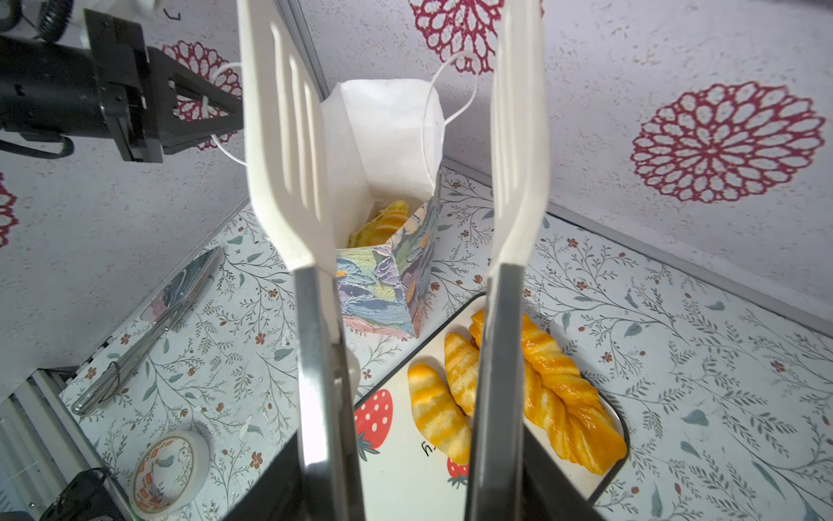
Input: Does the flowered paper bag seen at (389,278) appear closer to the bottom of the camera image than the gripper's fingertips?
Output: No.
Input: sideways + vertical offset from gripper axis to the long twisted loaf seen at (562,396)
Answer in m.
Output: Aligning the claw with the long twisted loaf seen at (562,396) in the end effector's frame takes 0.195 m to the right and 0.237 m down.
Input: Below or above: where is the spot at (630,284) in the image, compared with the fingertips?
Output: In the image, the spot at (630,284) is above the fingertips.
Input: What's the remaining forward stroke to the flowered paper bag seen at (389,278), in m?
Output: Roughly 0.188 m ahead of the tips.
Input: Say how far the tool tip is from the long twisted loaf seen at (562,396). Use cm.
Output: Approximately 36.9 cm.
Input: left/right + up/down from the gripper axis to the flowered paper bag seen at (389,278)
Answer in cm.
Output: It's 2.6 cm to the left and 6.2 cm down.
